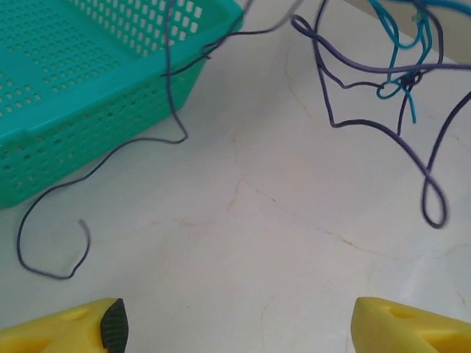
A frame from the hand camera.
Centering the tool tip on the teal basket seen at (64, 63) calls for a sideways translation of 17.7 centimetres to the left.
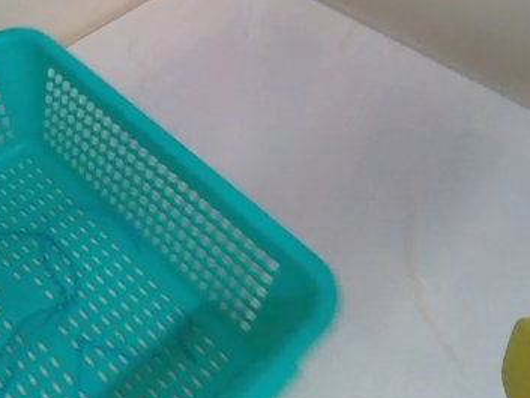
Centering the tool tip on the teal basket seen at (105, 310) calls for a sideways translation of 7.2 centimetres to the left.
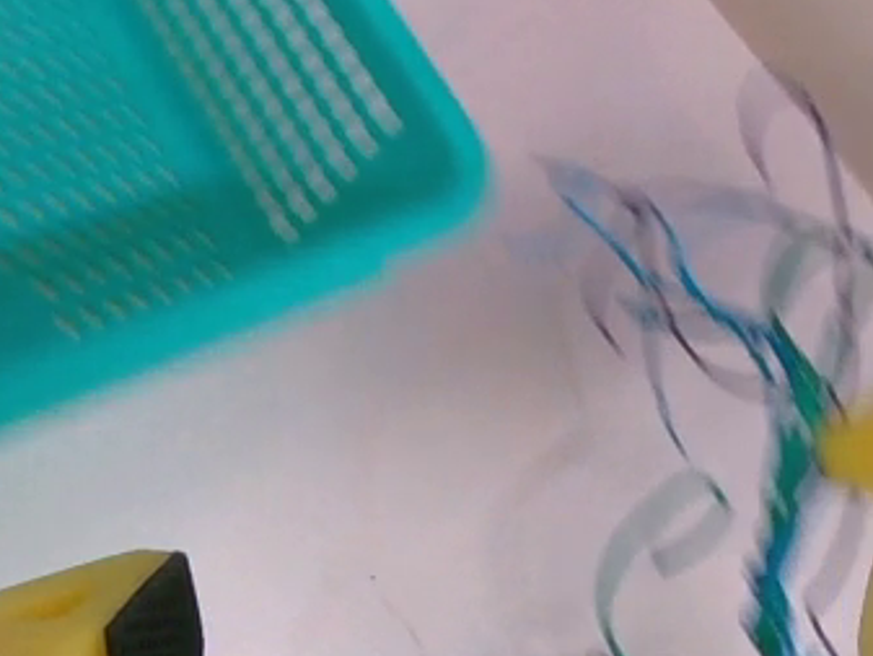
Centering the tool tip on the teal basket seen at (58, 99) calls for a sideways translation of 17.6 centimetres to the left.
